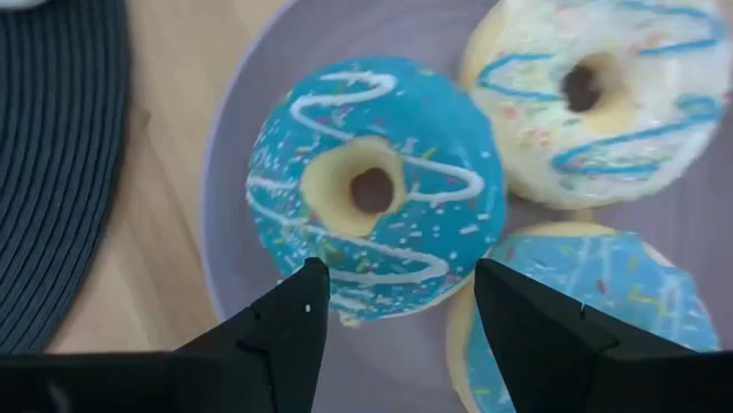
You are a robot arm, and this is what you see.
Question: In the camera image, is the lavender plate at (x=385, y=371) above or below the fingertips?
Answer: In the camera image, the lavender plate at (x=385, y=371) is below the fingertips.

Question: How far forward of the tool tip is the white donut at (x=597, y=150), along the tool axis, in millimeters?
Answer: Around 14 millimeters to go.

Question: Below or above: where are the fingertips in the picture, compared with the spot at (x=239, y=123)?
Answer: In the picture, the fingertips are below the spot at (x=239, y=123).

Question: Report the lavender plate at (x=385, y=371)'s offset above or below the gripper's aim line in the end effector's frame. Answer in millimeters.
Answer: It's 48 millimeters down.

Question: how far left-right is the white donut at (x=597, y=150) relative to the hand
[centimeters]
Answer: Probably 5.8 centimeters right.

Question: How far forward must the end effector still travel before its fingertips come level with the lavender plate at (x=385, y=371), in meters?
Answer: Approx. 0.012 meters.

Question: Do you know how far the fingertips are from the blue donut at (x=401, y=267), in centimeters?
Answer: About 0.6 centimeters from the blue donut at (x=401, y=267).

